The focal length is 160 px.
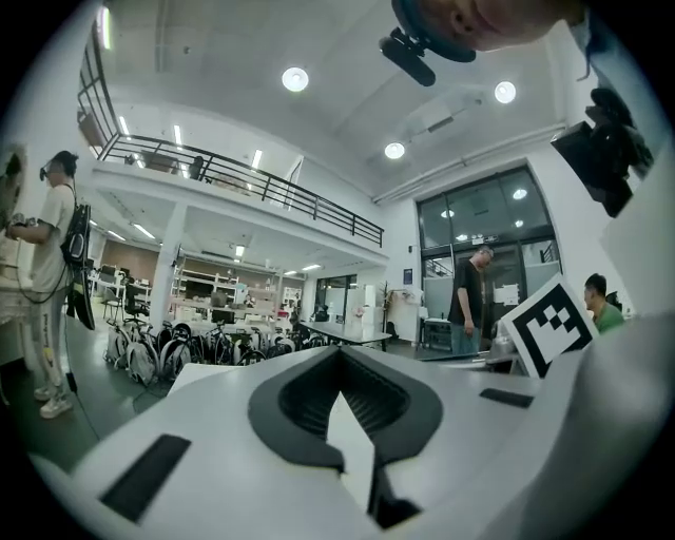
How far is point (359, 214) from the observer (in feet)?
15.123

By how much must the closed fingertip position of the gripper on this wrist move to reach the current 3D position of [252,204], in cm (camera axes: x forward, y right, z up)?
(244.3, -150.7, 121.5)

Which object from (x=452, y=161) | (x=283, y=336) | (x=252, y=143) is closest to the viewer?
(x=283, y=336)

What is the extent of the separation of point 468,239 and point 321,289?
559.7cm

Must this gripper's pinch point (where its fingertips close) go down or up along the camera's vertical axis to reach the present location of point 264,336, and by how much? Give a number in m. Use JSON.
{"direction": "down", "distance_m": 1.055}

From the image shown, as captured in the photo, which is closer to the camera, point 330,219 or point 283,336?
point 283,336

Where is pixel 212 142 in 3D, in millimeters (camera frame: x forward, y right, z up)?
(3467, -3912, 3990)

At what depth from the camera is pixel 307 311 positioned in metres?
6.740

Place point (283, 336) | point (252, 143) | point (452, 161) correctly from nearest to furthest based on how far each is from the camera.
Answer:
1. point (283, 336)
2. point (452, 161)
3. point (252, 143)

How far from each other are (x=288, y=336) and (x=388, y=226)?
4.278m

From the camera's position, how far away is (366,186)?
471.1 cm

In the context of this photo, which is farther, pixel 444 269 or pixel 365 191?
pixel 365 191

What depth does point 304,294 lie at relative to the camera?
690.1cm

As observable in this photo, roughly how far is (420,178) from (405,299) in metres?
3.357

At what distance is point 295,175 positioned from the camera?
3928 millimetres

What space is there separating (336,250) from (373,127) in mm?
3345

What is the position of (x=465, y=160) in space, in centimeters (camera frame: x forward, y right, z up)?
(283.2, 319.4, 267.1)

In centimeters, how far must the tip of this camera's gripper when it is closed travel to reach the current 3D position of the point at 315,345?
268.6

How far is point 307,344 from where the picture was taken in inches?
97.16

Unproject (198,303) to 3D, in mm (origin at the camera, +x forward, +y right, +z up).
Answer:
(2134, -2281, -575)

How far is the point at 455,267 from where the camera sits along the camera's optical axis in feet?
11.157

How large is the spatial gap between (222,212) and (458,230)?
525.4 centimetres

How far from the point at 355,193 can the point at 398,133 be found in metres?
2.090

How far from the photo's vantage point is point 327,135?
3.586 meters

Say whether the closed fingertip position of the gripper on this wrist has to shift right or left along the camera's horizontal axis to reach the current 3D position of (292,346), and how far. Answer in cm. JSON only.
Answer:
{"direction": "left", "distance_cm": 64.1}

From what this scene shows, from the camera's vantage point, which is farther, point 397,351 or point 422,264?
point 422,264

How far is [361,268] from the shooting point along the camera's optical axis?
17.832 ft
